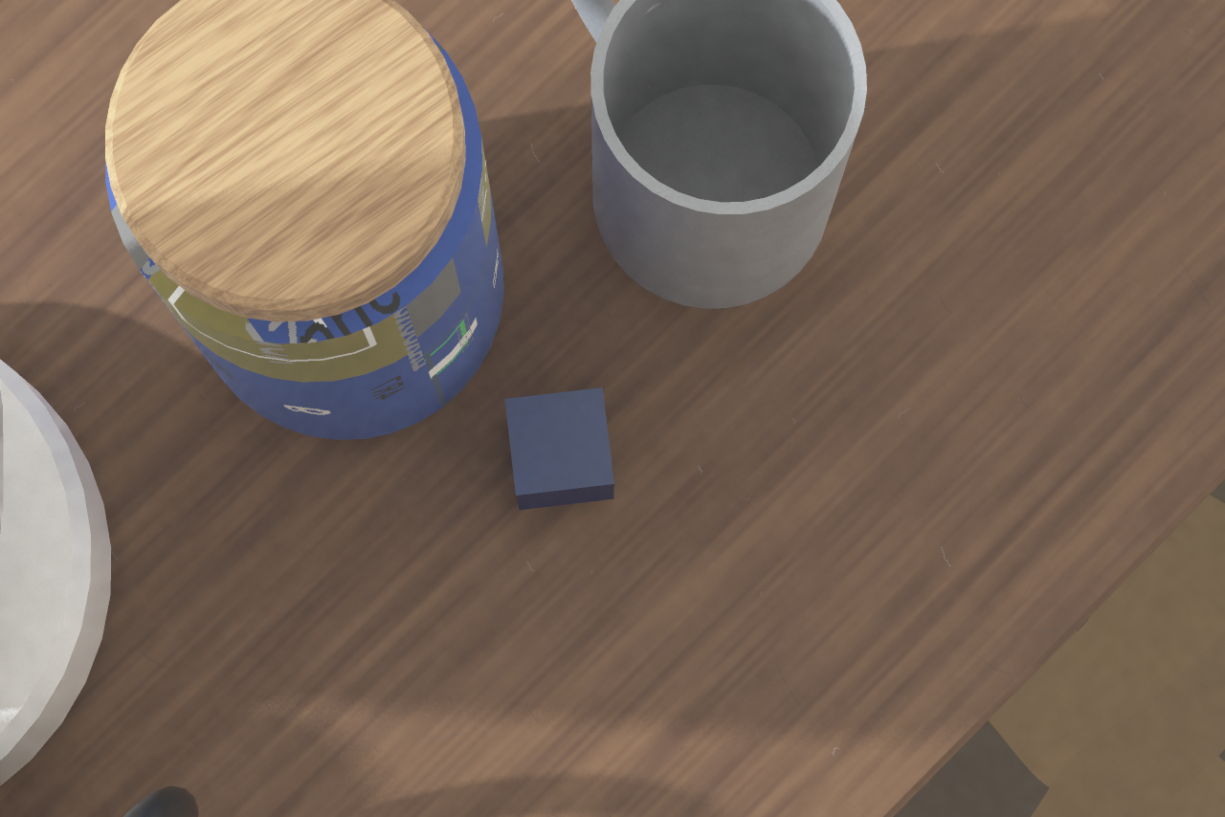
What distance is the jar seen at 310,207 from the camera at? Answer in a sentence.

It's 0.543 m away.

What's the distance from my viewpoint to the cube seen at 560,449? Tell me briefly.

Depth: 0.657 m.

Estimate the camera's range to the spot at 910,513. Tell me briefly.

0.680 m or so.

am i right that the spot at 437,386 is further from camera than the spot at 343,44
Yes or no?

Yes

